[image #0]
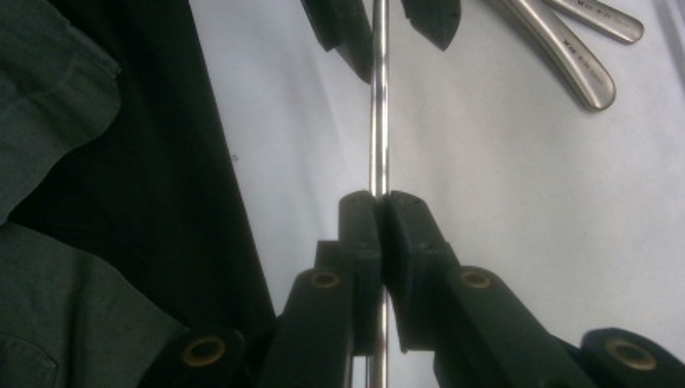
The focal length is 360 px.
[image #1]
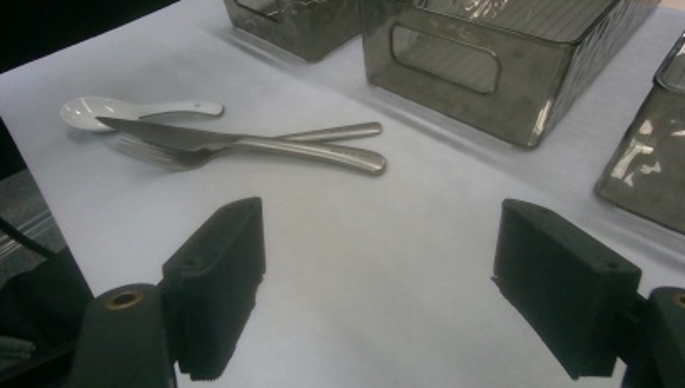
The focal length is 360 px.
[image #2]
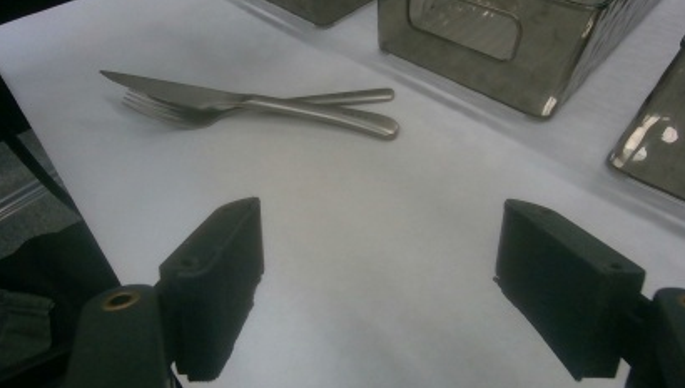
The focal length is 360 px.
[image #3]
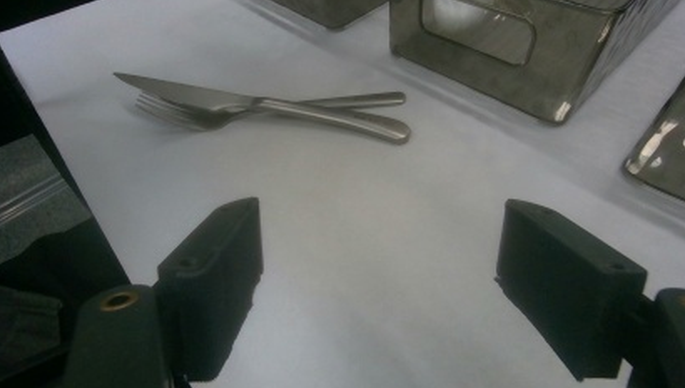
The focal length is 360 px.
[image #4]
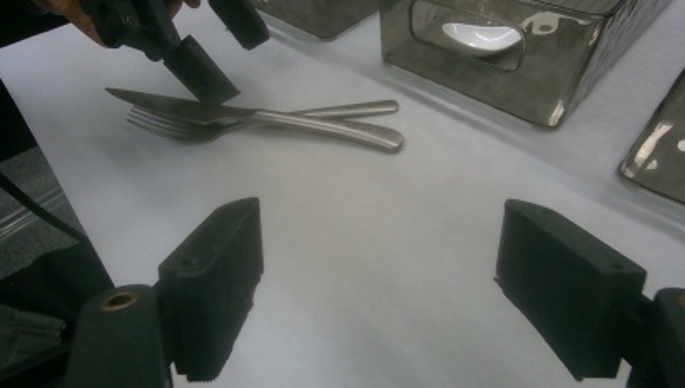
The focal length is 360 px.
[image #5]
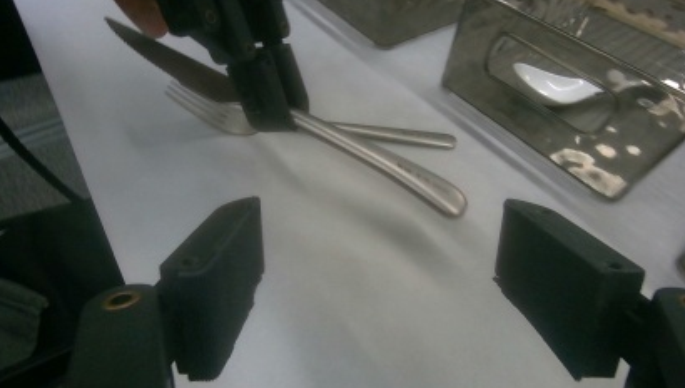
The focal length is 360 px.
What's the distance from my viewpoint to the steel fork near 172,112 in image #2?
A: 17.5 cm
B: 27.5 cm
B: 27.5 cm
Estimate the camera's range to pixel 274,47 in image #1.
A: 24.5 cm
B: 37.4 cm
B: 37.4 cm
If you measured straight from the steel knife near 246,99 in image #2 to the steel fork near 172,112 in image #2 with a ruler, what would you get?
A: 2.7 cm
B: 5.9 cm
B: 5.9 cm
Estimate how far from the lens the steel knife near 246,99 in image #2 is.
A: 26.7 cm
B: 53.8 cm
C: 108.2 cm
A: 26.7 cm
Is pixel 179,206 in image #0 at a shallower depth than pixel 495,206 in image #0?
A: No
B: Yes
A: No
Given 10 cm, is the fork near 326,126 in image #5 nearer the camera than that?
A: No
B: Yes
A: No
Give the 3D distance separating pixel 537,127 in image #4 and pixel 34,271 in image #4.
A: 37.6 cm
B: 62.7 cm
A: 37.6 cm
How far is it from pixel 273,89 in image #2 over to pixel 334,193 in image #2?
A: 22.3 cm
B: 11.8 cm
B: 11.8 cm
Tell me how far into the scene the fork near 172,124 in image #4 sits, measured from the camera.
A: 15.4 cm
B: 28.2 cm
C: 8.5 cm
B: 28.2 cm
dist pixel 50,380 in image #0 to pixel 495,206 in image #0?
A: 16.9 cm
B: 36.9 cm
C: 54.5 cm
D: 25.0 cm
D: 25.0 cm
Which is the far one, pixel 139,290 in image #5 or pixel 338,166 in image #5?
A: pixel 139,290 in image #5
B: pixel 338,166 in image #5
B: pixel 338,166 in image #5
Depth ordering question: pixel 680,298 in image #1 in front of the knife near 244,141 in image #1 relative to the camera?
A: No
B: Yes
B: Yes
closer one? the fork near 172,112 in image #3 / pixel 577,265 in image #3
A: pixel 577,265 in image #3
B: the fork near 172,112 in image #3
A: pixel 577,265 in image #3
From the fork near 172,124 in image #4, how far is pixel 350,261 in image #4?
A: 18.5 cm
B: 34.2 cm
A: 18.5 cm
